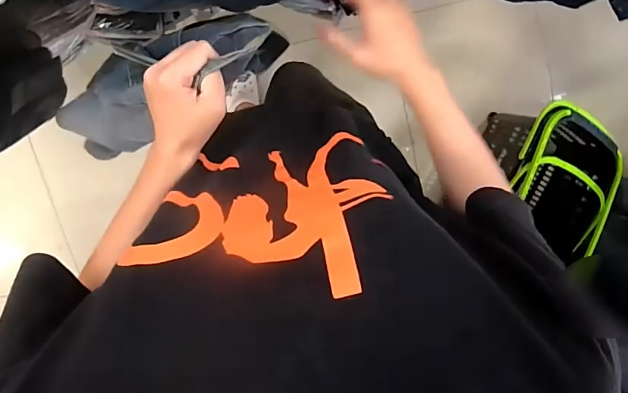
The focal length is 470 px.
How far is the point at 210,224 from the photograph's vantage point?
0.309 meters

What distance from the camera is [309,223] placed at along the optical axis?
0.314 metres

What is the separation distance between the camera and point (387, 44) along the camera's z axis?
409mm

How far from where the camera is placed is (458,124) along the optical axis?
42.3cm

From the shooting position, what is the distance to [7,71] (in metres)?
0.561

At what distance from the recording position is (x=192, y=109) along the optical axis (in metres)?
0.359

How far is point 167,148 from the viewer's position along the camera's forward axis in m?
0.373
